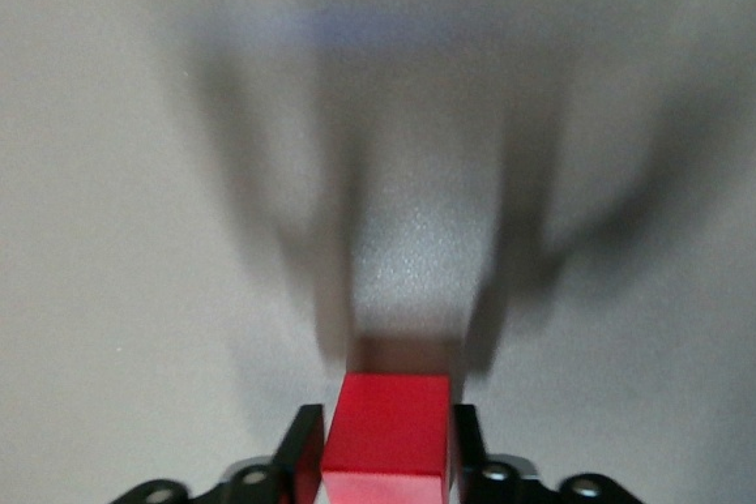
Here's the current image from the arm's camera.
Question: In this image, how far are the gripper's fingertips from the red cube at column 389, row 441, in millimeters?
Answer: The red cube at column 389, row 441 is 23 millimeters away.

